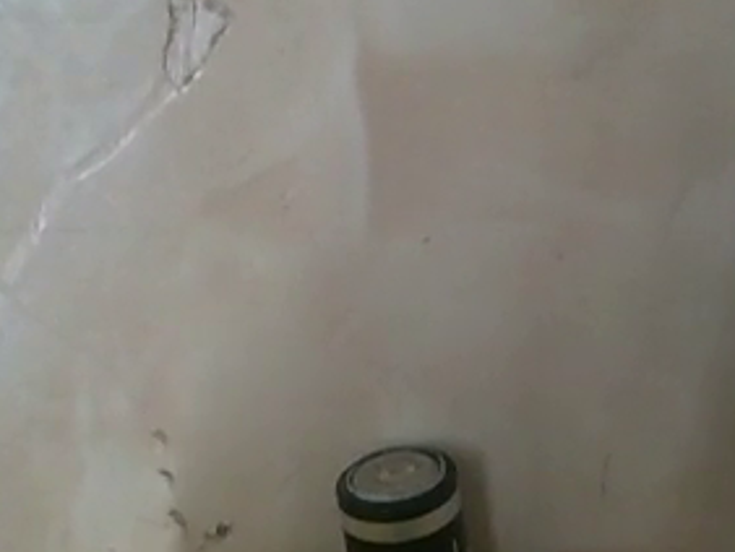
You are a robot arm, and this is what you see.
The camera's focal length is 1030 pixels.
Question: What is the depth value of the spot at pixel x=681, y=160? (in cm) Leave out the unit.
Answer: 8.0

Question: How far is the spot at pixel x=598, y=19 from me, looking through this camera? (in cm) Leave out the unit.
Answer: 7.7

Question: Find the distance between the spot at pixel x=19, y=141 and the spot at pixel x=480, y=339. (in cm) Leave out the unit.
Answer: 4.0

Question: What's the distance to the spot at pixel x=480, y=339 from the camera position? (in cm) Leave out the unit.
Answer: 8.5

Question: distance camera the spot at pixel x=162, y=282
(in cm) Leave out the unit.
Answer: 8.4

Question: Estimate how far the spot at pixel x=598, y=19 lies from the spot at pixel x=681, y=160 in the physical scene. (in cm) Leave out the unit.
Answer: 1.3

